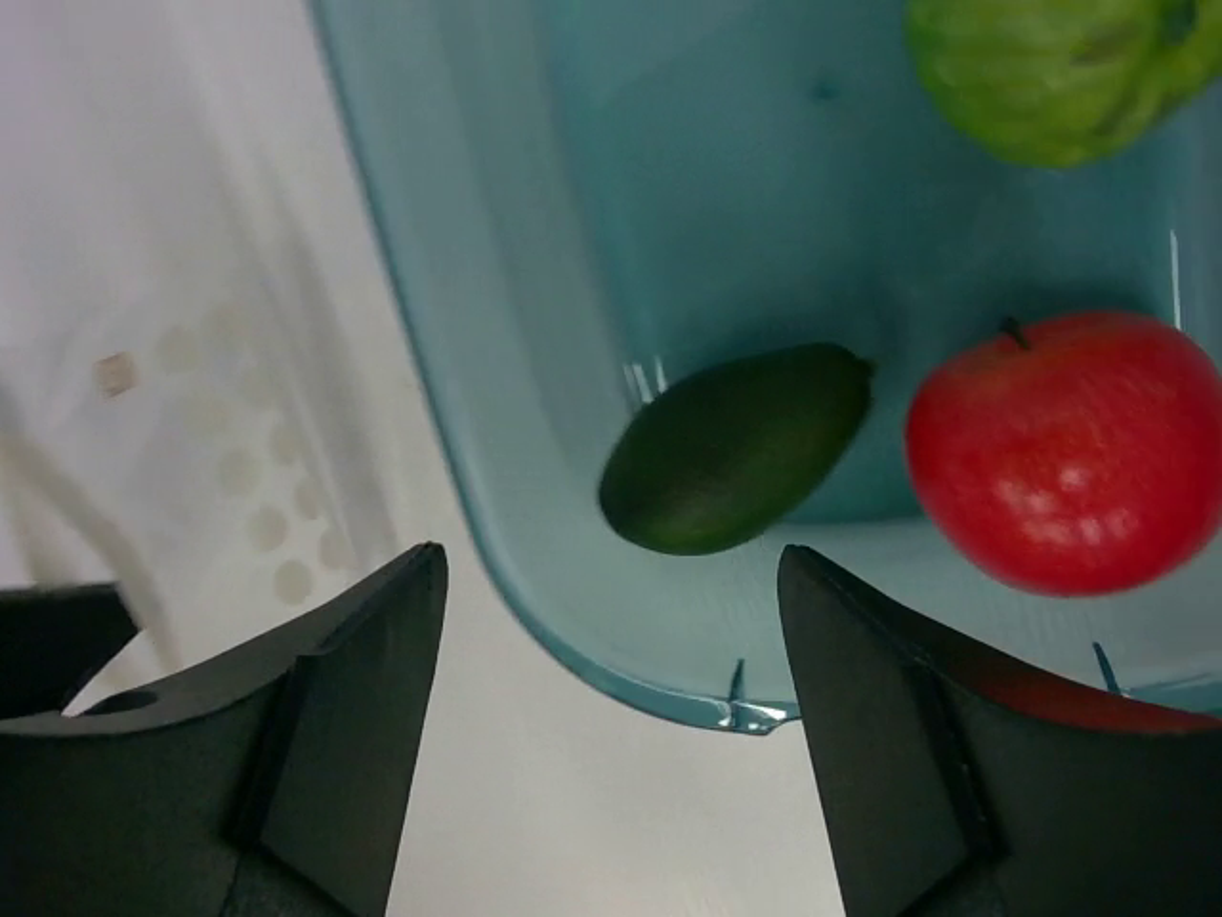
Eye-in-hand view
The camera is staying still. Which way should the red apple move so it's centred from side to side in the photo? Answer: Left.
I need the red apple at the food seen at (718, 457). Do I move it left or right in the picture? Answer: Left.
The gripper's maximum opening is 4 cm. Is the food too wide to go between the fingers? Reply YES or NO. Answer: YES.
